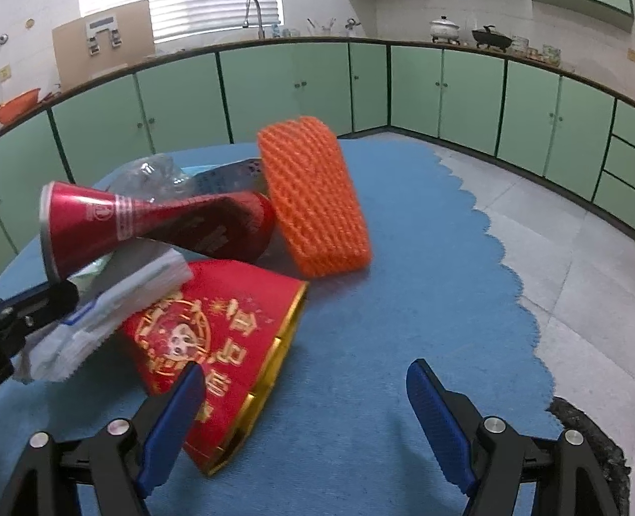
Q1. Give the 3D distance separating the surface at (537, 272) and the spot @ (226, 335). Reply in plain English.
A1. The surface at (537, 272) and the spot @ (226, 335) sit about 117 centimeters from each other.

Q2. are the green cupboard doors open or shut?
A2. shut

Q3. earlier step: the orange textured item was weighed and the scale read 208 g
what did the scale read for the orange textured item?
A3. it read 208 g

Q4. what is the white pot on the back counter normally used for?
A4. it's normally used for cooking food.

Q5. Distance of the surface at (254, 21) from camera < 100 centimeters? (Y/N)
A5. N

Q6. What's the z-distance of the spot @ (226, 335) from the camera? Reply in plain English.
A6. Seen from the camera, the spot @ (226, 335) lies at a depth of 12 centimeters.

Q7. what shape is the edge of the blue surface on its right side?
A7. it's wavy, with a scalloped edge that curves around.

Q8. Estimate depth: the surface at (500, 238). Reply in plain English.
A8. The camera depth at the surface at (500, 238) is 110 centimeters.

